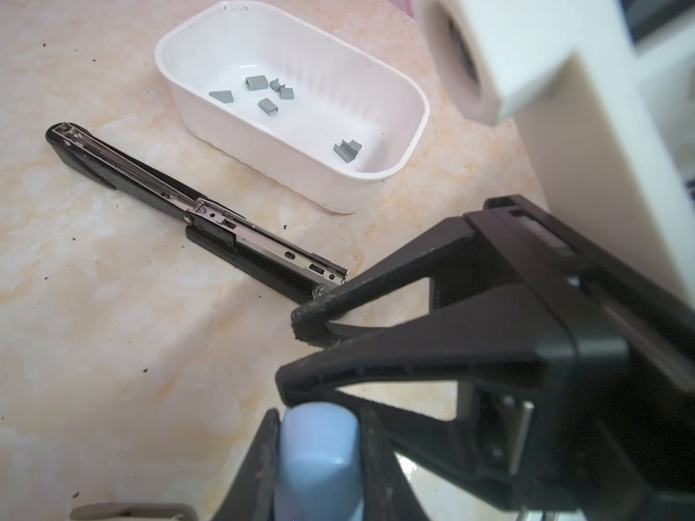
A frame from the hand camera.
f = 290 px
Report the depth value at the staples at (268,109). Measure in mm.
325
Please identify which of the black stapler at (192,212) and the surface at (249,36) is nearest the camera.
black stapler at (192,212)
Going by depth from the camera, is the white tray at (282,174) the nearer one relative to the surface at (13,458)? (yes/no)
no
